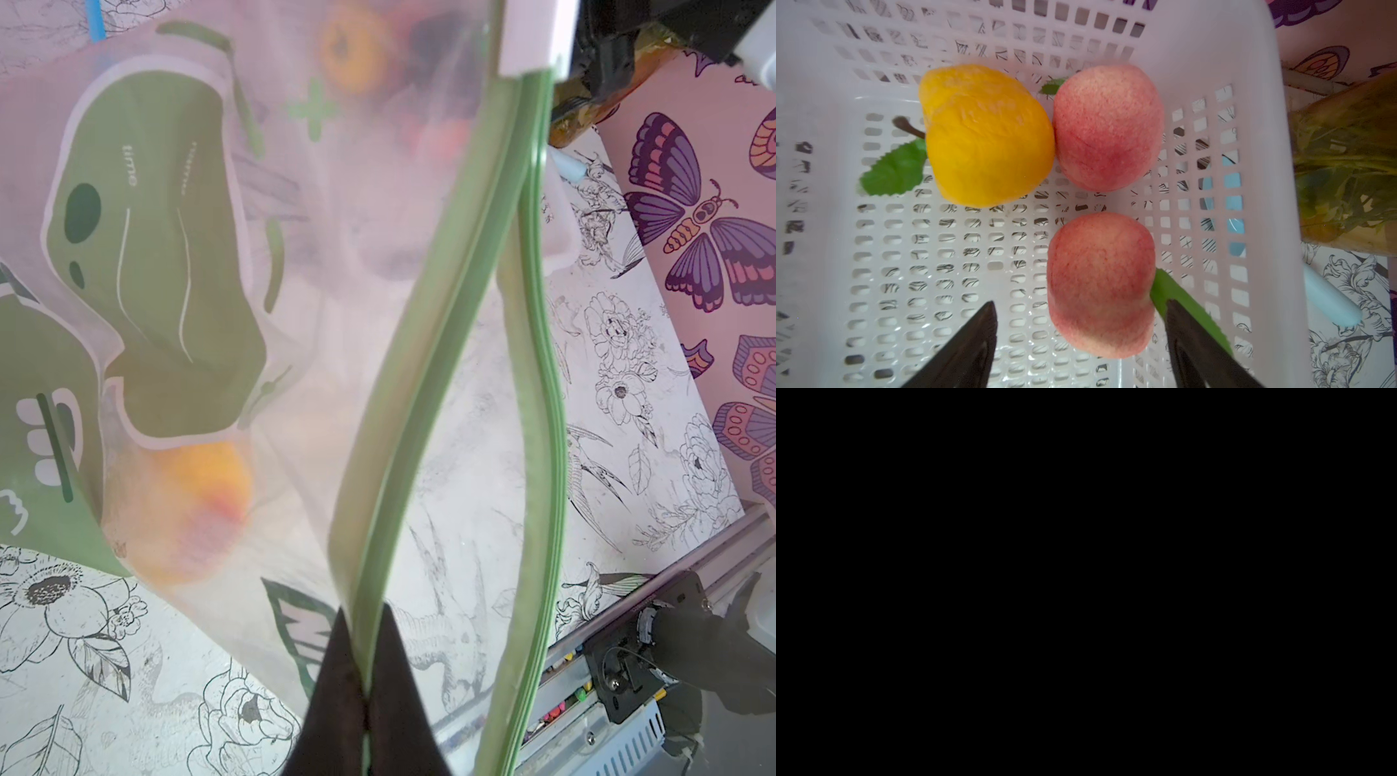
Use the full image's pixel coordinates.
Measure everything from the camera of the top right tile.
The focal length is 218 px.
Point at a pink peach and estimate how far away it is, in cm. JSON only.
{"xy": [1099, 285], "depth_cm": 10.4}
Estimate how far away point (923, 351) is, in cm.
14.3
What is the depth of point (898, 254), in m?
0.146
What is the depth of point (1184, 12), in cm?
11.6
